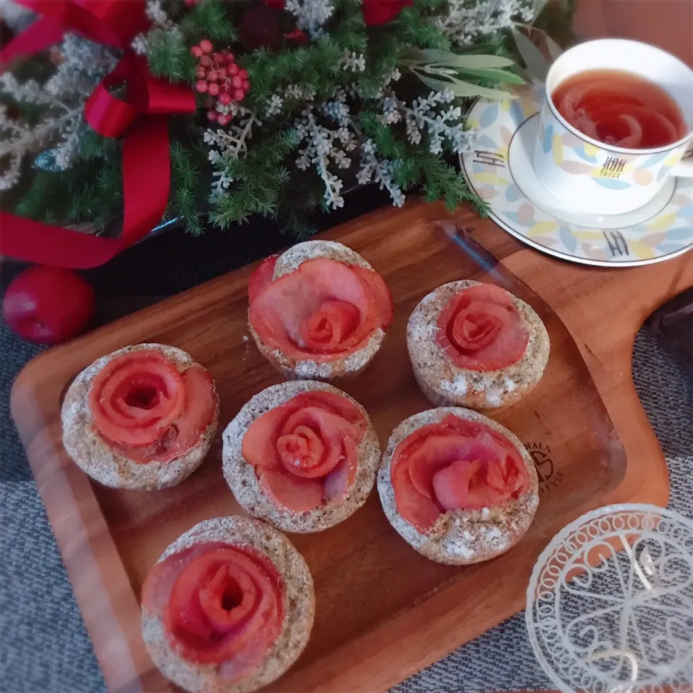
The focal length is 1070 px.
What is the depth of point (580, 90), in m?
0.588
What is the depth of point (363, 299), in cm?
55.4
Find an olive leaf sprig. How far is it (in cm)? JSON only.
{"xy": [461, 68], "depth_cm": 58.7}
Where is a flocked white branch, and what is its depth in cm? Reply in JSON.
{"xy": [229, 144], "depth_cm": 55.5}
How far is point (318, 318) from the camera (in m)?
0.547
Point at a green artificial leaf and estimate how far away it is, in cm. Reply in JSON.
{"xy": [458, 58], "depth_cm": 58.0}
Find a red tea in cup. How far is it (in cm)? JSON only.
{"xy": [620, 109], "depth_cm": 58.8}
